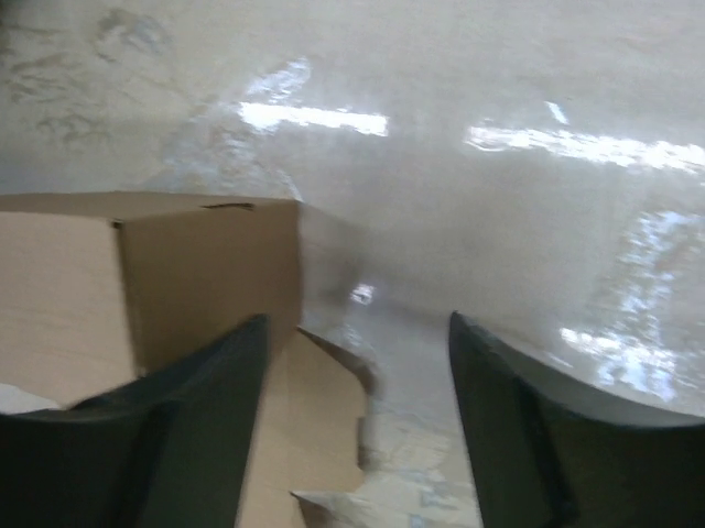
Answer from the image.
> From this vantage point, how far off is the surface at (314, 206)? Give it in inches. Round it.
8 inches
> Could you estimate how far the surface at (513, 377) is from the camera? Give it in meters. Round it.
0.09 meters
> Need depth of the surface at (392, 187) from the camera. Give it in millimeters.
188 millimeters
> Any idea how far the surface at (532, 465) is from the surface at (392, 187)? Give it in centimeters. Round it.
13 centimeters
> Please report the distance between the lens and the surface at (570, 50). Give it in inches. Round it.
6 inches
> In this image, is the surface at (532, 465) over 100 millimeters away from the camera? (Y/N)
N
